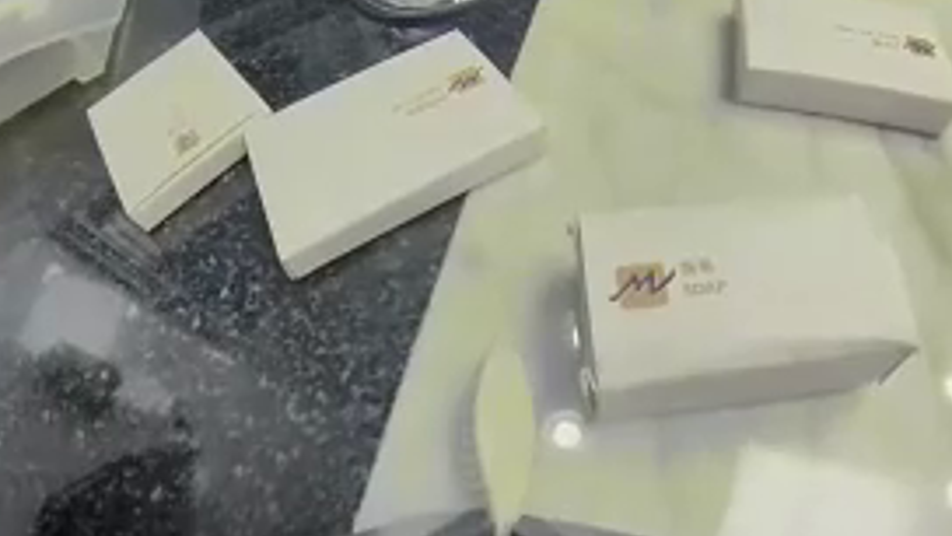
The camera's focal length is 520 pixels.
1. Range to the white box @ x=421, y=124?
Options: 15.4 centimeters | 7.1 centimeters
15.4 centimeters
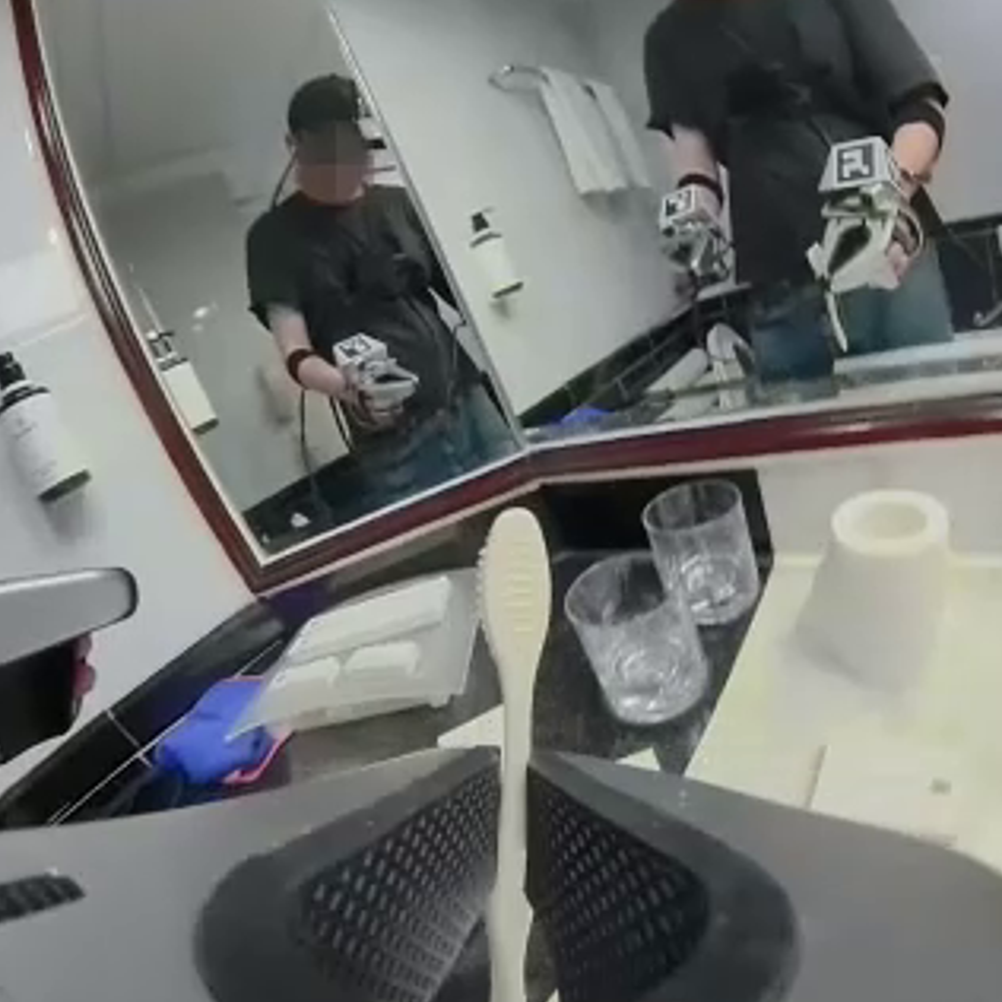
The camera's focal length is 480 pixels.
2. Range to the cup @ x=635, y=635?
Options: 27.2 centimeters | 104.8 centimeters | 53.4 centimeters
27.2 centimeters
